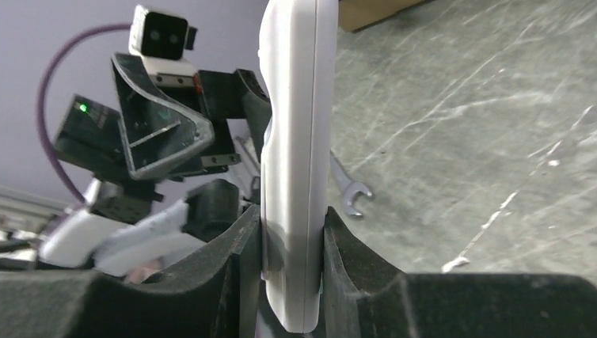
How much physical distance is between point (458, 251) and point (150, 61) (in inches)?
13.80

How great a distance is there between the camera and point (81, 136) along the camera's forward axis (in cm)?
31.5

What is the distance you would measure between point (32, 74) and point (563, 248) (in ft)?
2.509

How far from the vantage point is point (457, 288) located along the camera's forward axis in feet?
0.105

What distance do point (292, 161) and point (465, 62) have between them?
403 millimetres

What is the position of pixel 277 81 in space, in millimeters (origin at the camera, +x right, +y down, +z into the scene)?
(-6, -25, 98)

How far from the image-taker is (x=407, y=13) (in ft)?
1.743

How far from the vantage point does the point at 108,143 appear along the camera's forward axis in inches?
12.99

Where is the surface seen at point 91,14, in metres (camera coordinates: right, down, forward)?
(-0.342, -0.255, 0.569)

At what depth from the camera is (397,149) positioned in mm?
451

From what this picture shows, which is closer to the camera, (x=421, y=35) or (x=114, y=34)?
(x=421, y=35)

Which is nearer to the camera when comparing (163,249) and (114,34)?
(163,249)

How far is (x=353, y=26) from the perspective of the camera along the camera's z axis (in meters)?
0.594

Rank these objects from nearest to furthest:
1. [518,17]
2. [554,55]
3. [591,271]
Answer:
[591,271], [554,55], [518,17]

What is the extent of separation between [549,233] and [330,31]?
309 millimetres

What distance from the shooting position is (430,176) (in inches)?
15.77

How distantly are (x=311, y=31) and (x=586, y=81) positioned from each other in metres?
0.356

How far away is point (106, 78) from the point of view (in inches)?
24.50

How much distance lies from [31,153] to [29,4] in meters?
0.261

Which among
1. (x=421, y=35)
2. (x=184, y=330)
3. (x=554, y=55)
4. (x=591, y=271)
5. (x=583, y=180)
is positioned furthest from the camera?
(x=421, y=35)

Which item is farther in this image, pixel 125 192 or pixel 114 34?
pixel 114 34

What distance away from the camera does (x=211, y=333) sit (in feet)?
0.206

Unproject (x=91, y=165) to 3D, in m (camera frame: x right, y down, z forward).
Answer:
(-0.198, -0.004, 0.330)
